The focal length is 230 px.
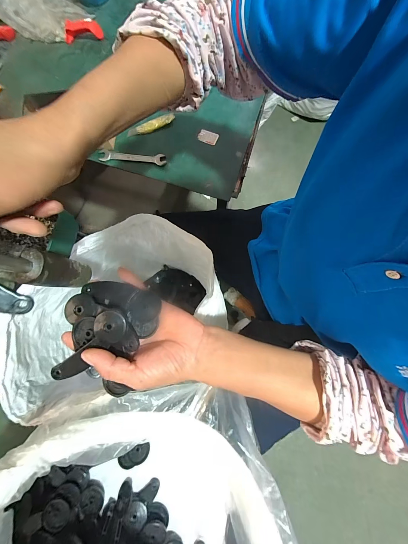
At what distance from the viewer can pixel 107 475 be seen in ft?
1.285

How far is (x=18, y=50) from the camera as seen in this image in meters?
0.460

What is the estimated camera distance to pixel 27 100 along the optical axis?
36.6 cm

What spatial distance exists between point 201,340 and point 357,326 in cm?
16.0

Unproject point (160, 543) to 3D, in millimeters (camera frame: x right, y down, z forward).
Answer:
(-55, 342, 368)

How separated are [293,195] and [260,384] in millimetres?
1249

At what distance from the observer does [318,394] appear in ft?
0.871

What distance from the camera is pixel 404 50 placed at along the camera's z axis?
0.414 ft

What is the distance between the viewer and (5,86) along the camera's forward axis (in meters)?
0.452

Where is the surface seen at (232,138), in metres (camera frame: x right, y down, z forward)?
(0.065, -0.302, 0.470)

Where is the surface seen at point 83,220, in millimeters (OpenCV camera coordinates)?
(-590, -280, 1140)

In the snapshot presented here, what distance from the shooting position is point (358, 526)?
93.5cm

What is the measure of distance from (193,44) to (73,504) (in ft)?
1.846

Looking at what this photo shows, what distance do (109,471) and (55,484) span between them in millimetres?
68

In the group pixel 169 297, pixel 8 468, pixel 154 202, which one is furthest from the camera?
pixel 154 202

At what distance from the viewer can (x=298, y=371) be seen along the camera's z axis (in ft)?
0.913

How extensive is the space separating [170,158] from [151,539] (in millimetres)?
592

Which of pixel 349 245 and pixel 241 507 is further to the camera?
pixel 241 507

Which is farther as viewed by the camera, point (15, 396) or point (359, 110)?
point (15, 396)

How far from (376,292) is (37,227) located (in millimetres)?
291

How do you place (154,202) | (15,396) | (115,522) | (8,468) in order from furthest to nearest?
(154,202) > (15,396) > (115,522) > (8,468)

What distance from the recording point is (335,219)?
8.66 inches

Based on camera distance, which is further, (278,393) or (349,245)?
(278,393)
